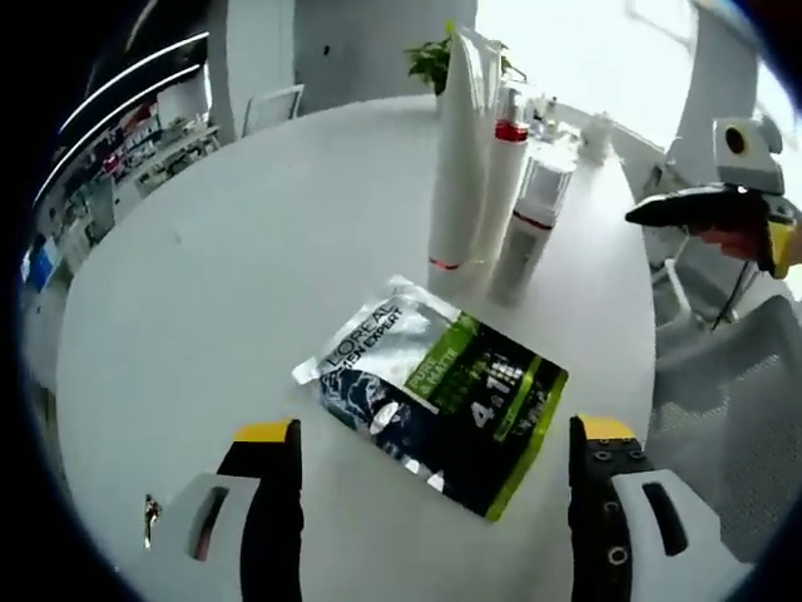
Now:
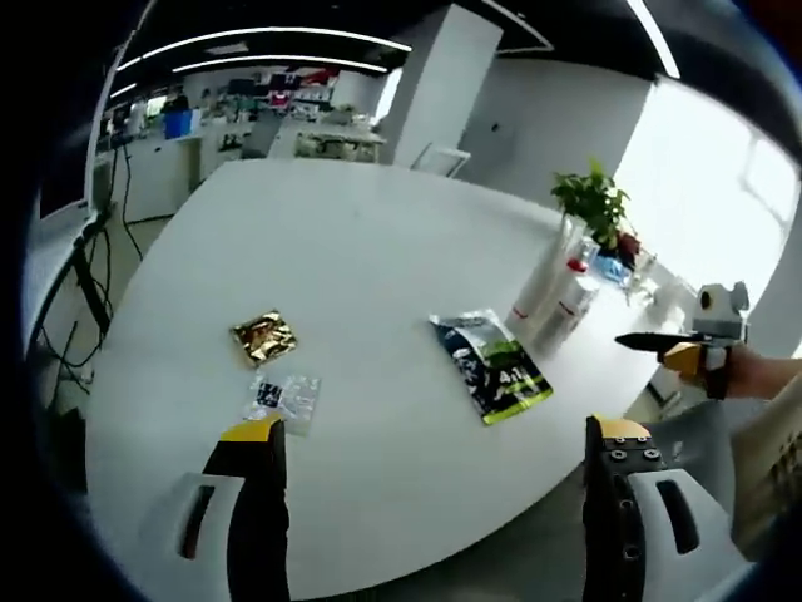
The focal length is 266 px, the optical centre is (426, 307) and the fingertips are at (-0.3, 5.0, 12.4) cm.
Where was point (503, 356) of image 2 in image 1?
[462, 365]
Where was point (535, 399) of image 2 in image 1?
[548, 410]
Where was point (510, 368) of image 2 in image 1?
[484, 383]
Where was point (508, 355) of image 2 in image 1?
[469, 355]
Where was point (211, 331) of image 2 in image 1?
out of view
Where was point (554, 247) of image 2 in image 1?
[461, 117]
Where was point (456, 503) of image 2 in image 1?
out of view
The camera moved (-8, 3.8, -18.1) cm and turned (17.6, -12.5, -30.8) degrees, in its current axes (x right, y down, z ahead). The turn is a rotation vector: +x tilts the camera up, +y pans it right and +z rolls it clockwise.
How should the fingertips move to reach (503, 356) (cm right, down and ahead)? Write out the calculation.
In image 1: (462, 365)
Lens distortion: small
With the camera's turn undone = (462, 365) rotated by (-17.6, 12.5, 30.8) degrees = (464, 491)
Shift in y = 491 − 356 = 135 px
Pixels from centre = 491 − 307 = 184 px
Depth = (focal length × move down − pixels from centre × move ahead) / shift = (266 × 3.8 − 184 × (-18.1)) / 135 = (1010.8 − (-3330.4)) / 135 = 4341.2 / 135 = 32.2 cm
Right of the camera ≈ 9.6 cm
Down from the camera ≈ 6.2 cm
From the fingertips = (right, down, depth) − fingertips = (9.6, 6.2, 32.2) − (-0.3, 5.0, 12.4) = (9.9, 1.2, 19.8) cm
If I closed now, would that point be between the fingertips? no
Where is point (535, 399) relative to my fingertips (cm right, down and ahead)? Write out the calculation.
In image 1: (548, 410)
Lens distortion: significant, but it mostly cancels in the depth
With the camera's turn undone = (548, 410) rotated by (-17.6, 12.5, 30.8) degrees = (538, 632)
Shift in y = 632 − 399 = 233 px
Pixels from centre = 632 − 307 = 325 px
Depth = (focal length × move down − pixels from centre × move ahead) / shift = (266 × 3.8 − 325 × (-18.1)) / 233 = (1010.8 − (-5882.5)) / 233 = 6893.3 / 233 = 29.6 cm
Right of the camera ≈ 13.5 cm
Down from the camera ≈ 11.4 cm
From the fingertips = (right, down, depth) − fingertips = (13.5, 11.4, 29.6) − (-0.3, 5.0, 12.4) = (13.8, 6.4, 17.2) cm
If I closed now, would that point be between the fingertips? no
